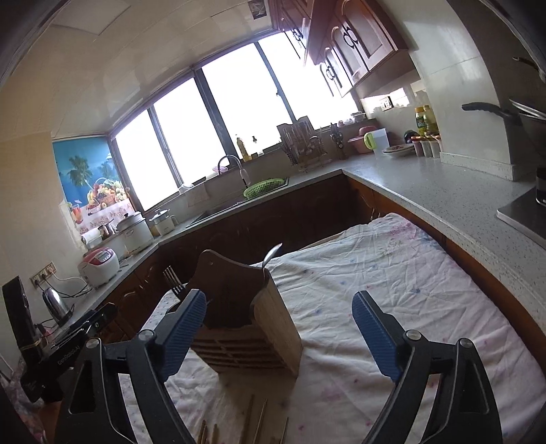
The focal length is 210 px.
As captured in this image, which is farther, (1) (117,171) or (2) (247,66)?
(1) (117,171)

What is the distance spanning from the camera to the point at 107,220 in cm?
160.8

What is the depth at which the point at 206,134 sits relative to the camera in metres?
1.827

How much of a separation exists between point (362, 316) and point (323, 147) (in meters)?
1.586

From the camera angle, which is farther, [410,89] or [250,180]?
[250,180]

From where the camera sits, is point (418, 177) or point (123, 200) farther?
point (123, 200)

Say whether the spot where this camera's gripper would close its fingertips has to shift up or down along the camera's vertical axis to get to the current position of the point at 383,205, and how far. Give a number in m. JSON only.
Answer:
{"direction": "up", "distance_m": 0.138}

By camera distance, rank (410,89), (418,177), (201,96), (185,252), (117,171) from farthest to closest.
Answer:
(117,171) > (201,96) > (185,252) > (410,89) > (418,177)

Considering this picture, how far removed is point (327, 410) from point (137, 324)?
1289 mm

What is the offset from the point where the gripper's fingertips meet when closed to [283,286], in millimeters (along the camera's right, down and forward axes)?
(13, 77, 318)

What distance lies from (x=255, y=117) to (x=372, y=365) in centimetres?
200.7

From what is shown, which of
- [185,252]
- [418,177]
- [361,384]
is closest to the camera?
[361,384]

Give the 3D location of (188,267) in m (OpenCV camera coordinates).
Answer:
(-0.684, 0.259, 1.509)

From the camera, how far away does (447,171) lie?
1.640 ft

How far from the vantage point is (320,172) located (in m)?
1.308

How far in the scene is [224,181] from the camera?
1.768 m

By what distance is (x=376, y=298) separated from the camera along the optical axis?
0.305 m

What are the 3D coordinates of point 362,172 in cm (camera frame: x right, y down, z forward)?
(39.3, -28.3, 88.3)

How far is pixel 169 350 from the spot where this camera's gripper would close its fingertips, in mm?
77

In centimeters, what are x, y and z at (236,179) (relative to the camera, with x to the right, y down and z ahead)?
(-34.9, -47.0, 174.5)

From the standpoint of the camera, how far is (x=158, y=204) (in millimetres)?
2055

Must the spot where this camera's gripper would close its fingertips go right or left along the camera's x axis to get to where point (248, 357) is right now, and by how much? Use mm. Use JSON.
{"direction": "left", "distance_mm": 37}

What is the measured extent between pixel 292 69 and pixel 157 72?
130.6cm

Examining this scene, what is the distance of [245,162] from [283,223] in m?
0.731

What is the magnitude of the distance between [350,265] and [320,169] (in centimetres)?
110.8

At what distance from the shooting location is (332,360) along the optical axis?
0.239m

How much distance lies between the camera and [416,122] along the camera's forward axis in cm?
84.9
